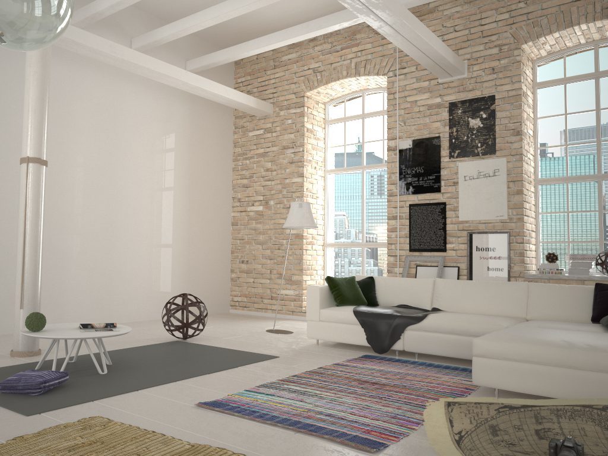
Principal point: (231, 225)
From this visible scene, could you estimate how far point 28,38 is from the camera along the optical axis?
2398 mm

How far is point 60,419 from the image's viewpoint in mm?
3120

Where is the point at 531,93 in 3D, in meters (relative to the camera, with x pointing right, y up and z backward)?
(4.05, 1.77, -7.12)

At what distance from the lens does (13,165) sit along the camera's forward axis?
6551 millimetres

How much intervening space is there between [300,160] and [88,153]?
3434 millimetres

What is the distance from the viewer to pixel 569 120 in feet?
22.7

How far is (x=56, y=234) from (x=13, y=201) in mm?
717

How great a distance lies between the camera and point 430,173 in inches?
288

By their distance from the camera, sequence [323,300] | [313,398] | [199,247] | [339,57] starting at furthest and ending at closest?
[199,247], [339,57], [323,300], [313,398]

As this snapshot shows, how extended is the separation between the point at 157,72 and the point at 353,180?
146 inches

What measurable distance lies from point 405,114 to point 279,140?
7.24 feet

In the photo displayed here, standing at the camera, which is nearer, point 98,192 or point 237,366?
point 237,366

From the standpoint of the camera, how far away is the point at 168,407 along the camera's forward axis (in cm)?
341

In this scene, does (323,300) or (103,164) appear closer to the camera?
(323,300)

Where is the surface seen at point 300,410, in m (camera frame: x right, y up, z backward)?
(0.44, -1.18, -3.38)

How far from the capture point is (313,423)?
3.12m

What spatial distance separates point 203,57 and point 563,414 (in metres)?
7.22

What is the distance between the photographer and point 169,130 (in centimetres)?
856

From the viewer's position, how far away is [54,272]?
6937mm

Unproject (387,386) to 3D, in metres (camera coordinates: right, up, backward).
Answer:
(1.20, -1.24, -4.07)

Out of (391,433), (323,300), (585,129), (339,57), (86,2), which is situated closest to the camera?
(391,433)

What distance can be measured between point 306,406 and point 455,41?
19.3 feet

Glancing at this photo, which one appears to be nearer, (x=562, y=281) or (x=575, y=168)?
(x=562, y=281)
